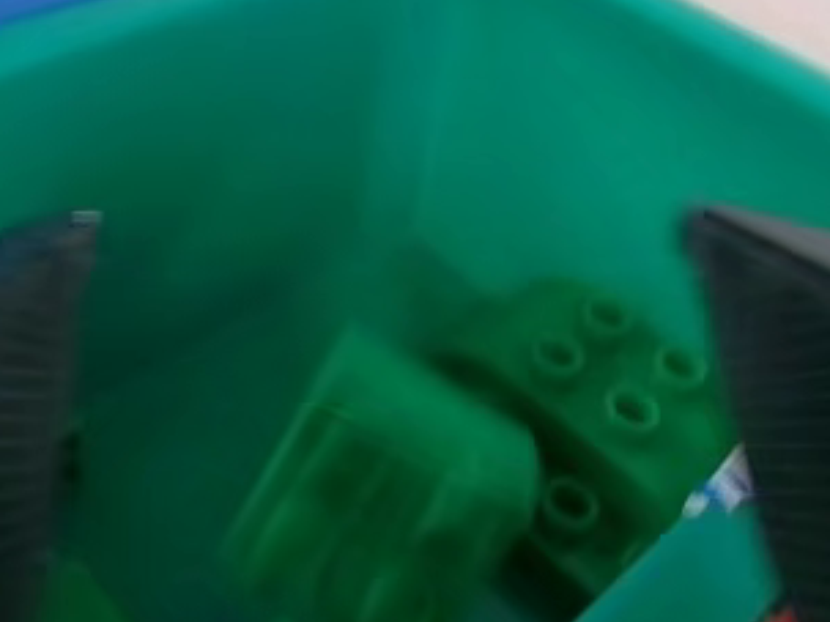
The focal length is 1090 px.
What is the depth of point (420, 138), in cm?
22.1
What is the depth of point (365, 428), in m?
0.16
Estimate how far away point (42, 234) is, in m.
0.10
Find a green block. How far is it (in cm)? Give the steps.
Pixel: (393, 500)
Edge pixels: (277, 450), (489, 575)
Size in pixels = sqrt((489 - 277)**2 + (575 - 450)**2) = 246 px
Real size ~ 3.7 cm
Distance from the camera = focal length * real size / size in pixels = 1090 * 3.7 / 246 = 16.4 cm
